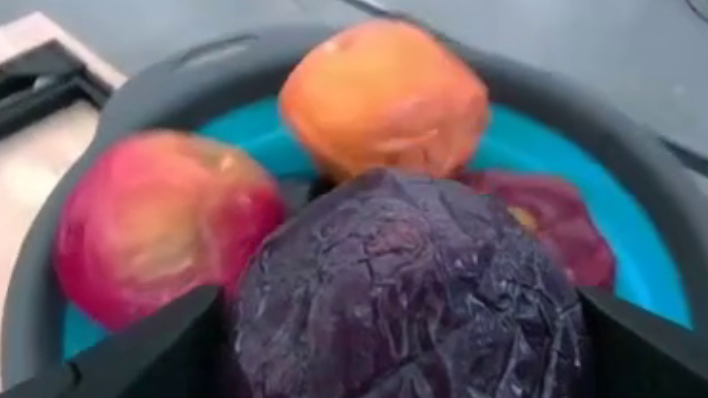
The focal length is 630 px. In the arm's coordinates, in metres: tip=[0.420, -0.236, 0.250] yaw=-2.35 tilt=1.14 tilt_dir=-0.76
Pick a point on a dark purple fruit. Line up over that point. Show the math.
Dark purple fruit: pixel (282, 357)
Spot straight below the gripper: (399, 313)
Gap right in the picture ≈ -0.018 m
Gap up in the picture ≈ -0.019 m
Picture right, in the arm's axes = (cos(yaw), sin(yaw)) = (cos(-2.35), sin(-2.35)) = (-0.703, -0.711)
Picture up, in the arm's axes = (-sin(yaw), cos(yaw)) = (0.711, -0.703)
Move = gap right · picture right + gap up · picture up = -0.018 · (-0.703, -0.711) + (-0.019) · (0.711, -0.703) = (-0.001, 0.026) m
Goal = tip + move = (0.420, -0.236) + (-0.001, 0.026) = (0.419, -0.210) m
Distance to move = √((-0.001)² + 0.026²) = 0.026 m
Lined up before the move (within 0.02 m)? 0.026 ≥ 0.02, so no
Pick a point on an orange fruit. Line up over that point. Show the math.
Orange fruit: pixel (383, 99)
Spot straight below the gripper: (399, 313)
Gap right in the picture ≈ 0.001 m
Gap up in the picture ≈ 0.077 m
Picture right, in the arm's axes = (cos(yaw), sin(yaw)) = (cos(-2.35), sin(-2.35)) = (-0.703, -0.711)
Picture up, in the arm's axes = (-sin(yaw), cos(yaw)) = (0.711, -0.703)
Move = gap right · picture right + gap up · picture up = 0.001 · (-0.703, -0.711) + 0.077 · (0.711, -0.703) = (0.054, -0.055) m
Goal = tip + move = (0.420, -0.236) + (0.054, -0.055) = (0.474, -0.291) m
Distance to move = √(0.054² + (-0.055)²) = 0.077 m
Lined up before the move (within 0.02 m)? 0.077 ≥ 0.02, so no
